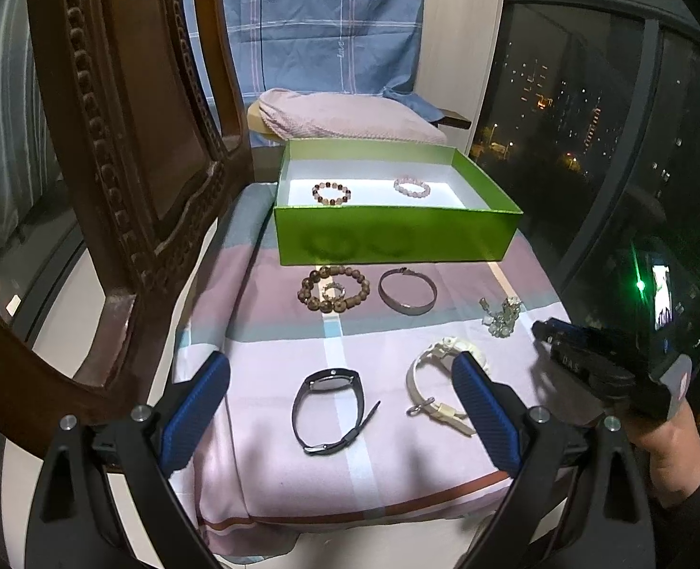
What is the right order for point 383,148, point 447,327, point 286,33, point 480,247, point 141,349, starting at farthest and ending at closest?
point 286,33 → point 383,148 → point 480,247 → point 447,327 → point 141,349

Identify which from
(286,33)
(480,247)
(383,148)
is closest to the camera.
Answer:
(480,247)

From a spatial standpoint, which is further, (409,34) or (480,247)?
(409,34)

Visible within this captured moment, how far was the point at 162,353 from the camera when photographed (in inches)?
6.03

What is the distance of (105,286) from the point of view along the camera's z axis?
12.8 centimetres

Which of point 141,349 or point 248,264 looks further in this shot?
point 248,264

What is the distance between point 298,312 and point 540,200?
0.986m

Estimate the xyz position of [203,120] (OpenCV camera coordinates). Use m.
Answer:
(-0.136, -0.153, 0.216)

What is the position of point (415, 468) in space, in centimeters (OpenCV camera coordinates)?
(4.7, 13.0, 17.2)

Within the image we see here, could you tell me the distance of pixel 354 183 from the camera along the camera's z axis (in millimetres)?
436

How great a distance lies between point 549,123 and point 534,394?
985 millimetres

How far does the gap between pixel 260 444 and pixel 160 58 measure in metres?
0.297

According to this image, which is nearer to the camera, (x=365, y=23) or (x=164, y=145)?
(x=164, y=145)

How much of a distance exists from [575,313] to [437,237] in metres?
0.742

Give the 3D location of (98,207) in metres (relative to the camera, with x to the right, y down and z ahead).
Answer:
(-0.131, -0.039, 0.106)

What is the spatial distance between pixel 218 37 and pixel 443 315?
15.77 inches

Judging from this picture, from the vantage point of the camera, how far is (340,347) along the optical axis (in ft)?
0.791

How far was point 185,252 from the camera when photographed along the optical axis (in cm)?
19.5

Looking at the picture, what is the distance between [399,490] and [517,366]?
0.156 m

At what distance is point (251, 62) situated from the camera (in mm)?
742

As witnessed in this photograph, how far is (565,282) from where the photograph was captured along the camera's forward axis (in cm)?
73.4

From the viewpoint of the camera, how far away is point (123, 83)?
0.102 metres

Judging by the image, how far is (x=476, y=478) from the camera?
165mm
